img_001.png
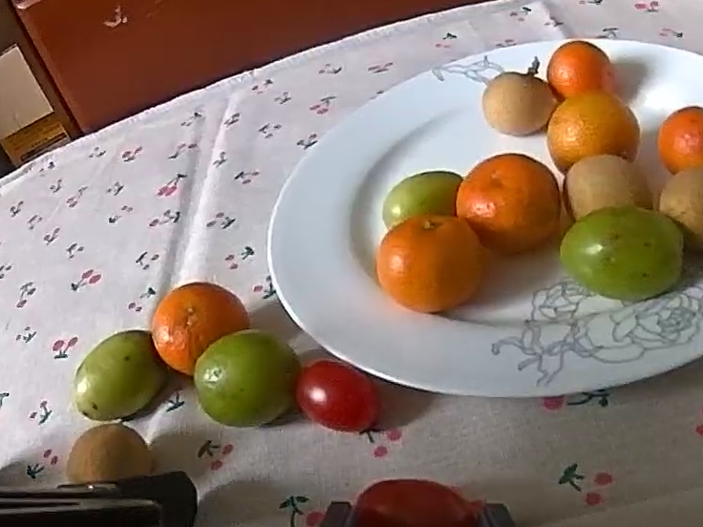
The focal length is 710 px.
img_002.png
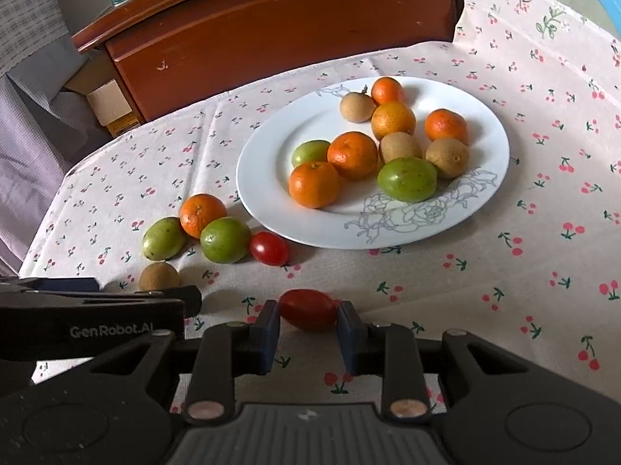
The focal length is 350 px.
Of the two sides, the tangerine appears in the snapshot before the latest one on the left.
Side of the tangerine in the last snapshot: left.
